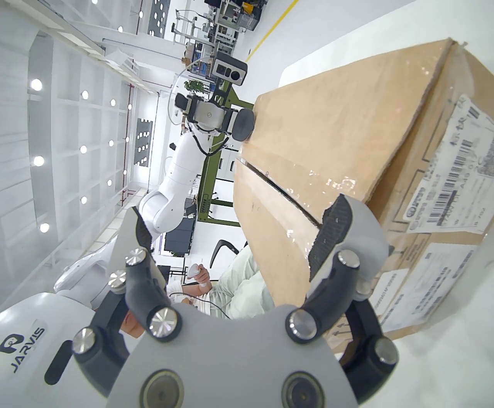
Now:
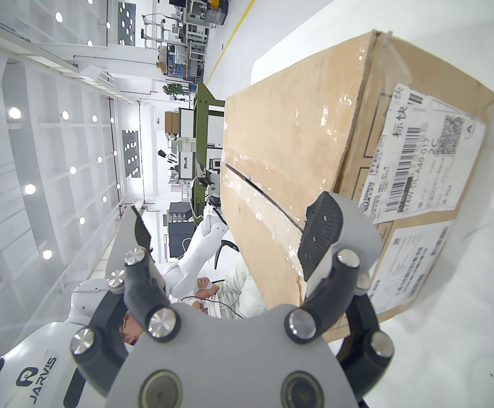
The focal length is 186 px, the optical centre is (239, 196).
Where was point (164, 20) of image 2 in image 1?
[196, 17]
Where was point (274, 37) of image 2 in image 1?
[302, 49]
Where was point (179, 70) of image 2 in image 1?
[203, 68]
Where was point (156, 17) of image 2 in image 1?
[189, 14]
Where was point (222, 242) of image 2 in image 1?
[221, 242]
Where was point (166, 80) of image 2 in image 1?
[188, 76]
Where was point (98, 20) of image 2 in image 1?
[132, 8]
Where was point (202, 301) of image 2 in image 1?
[192, 299]
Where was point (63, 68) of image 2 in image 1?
[91, 49]
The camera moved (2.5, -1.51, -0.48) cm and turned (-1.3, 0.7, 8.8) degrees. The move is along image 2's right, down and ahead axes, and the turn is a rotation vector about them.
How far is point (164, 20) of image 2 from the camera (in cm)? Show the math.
Same point in image 1: (196, 17)
Lens distortion: too large to triangulate
Estimated depth ≈ 452.3 cm
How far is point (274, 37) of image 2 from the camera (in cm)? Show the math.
Same point in image 1: (302, 49)
Lens distortion: too large to triangulate
Estimated depth ≈ 169.9 cm
